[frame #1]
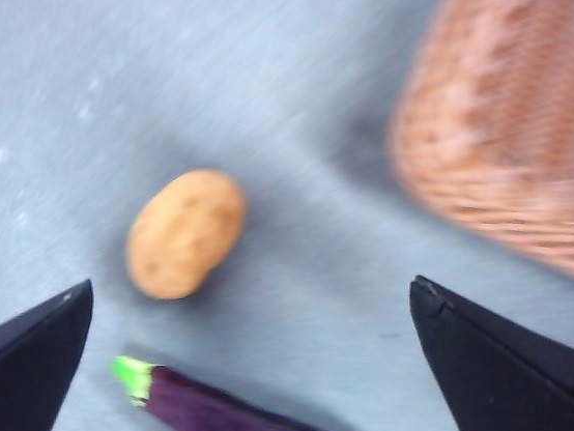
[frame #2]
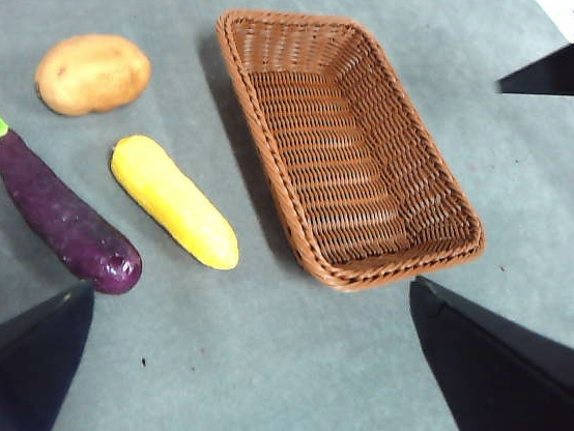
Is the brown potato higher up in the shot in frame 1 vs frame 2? no
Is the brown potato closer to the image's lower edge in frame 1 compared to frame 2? yes
